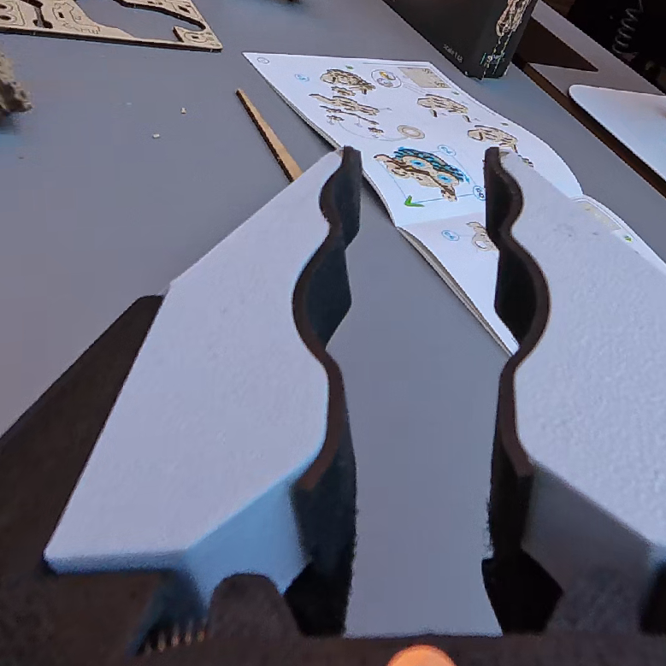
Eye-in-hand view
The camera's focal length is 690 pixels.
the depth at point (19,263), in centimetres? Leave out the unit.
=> 22.3
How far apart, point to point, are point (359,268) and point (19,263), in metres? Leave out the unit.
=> 0.114
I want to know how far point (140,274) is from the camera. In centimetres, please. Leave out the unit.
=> 23.4
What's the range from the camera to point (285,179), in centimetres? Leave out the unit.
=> 29.5
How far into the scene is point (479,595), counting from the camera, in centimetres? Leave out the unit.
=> 19.0
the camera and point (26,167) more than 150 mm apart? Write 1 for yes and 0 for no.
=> 1
